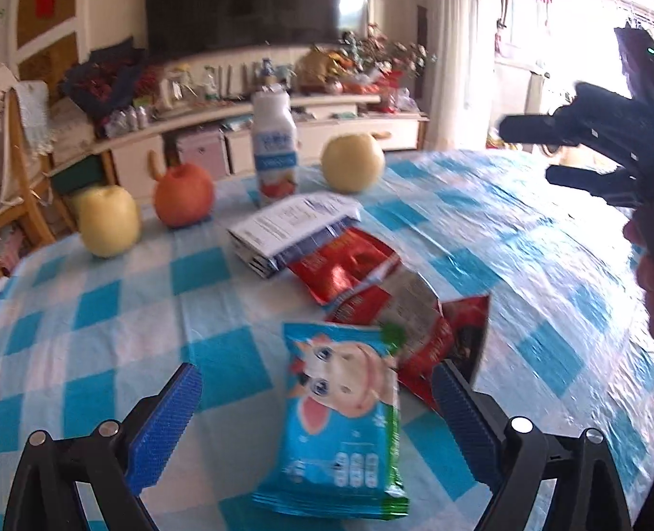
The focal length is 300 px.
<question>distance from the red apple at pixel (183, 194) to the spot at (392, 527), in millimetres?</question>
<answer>I'd say 337 millimetres.</answer>
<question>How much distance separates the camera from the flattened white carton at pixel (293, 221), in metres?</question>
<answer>About 0.263 metres.</answer>
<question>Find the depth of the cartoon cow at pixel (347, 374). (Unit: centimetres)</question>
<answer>Its depth is about 15.1 centimetres.</answer>
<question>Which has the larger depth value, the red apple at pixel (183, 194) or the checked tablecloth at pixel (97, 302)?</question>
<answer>The red apple lies farther out.</answer>
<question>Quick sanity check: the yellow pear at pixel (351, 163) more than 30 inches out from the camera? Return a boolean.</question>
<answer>false</answer>
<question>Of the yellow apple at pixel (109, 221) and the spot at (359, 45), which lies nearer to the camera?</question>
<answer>The yellow apple at pixel (109, 221) is closest.</answer>
